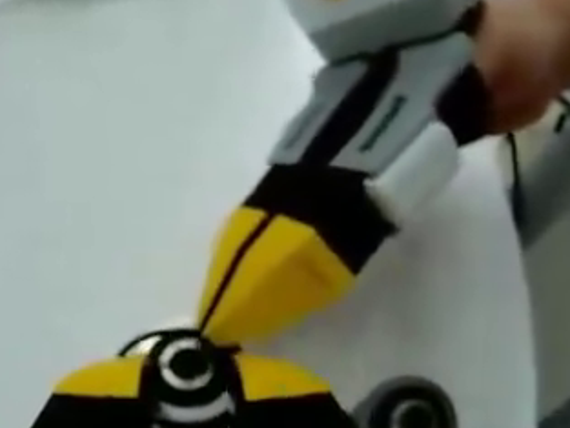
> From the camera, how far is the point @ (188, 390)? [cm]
11.4
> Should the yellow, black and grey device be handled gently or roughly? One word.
Gently
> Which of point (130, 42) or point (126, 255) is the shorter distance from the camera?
point (126, 255)
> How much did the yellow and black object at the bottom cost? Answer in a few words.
Can't tell from the photo.
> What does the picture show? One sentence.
A blurry view of a yellow, black and grey device with a tapered end pointing down at a yellow and black object, against a pale background, with what looks like part of a hand at the upper right.
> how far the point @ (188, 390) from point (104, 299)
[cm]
6.9
